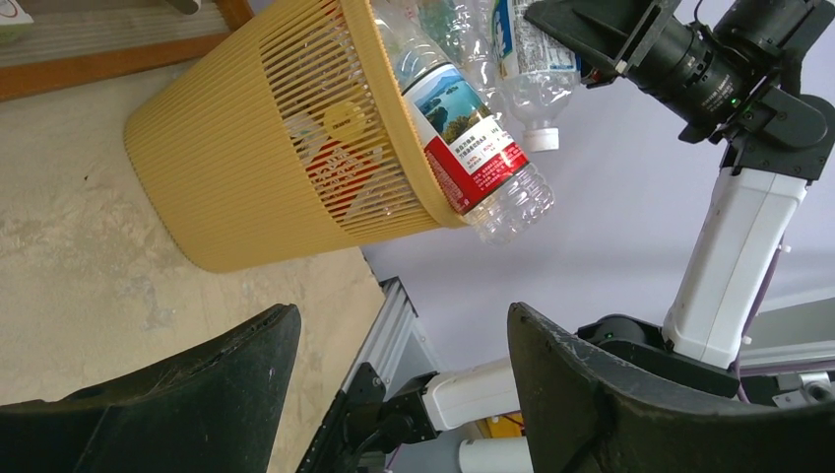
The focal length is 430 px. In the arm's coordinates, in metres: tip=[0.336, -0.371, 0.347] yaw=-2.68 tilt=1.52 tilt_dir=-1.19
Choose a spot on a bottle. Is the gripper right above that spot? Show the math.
Bottle: pixel (494, 186)
Going straight down, the gripper lands: left of the picture
Error right in the picture ≈ 0.091 m
Error up in the picture ≈ 0.130 m
Picture right, in the arm's axes = (cos(yaw), sin(yaw)) = (cos(-2.68), sin(-2.68)) = (-0.895, -0.445)
Picture up, in the arm's axes = (-sin(yaw), cos(yaw)) = (0.445, -0.895)
Move = error right × picture right + error up × picture up = 0.091 × (-0.895, -0.445) + 0.130 × (0.445, -0.895) = (-0.024, -0.157) m
New position = tip + move = (0.336, -0.371) + (-0.024, -0.157) = (0.312, -0.528) m
Length of the move = √((-0.024)² + (-0.157)²) = 0.159 m
Lined up (within 0.02 m)? 0.159 ≥ 0.02, so no
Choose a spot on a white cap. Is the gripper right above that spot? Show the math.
White cap: pixel (541, 140)
Going straight down, the gripper lands: left of the picture
Error right in the picture ≈ 0.144 m
Error up in the picture ≈ 0.214 m
Picture right, in the arm's axes = (cos(yaw), sin(yaw)) = (cos(-2.68), sin(-2.68)) = (-0.895, -0.445)
Picture up, in the arm's axes = (-sin(yaw), cos(yaw)) = (0.445, -0.895)
Move = error right × picture right + error up × picture up = 0.144 × (-0.895, -0.445) + 0.214 × (0.445, -0.895) = (-0.034, -0.256) m
New position = tip + move = (0.336, -0.371) + (-0.034, -0.256) = (0.302, -0.627) m
Length of the move = √((-0.034)² + (-0.256)²) = 0.258 m
Lined up (within 0.02 m)? 0.258 ≥ 0.02, so no
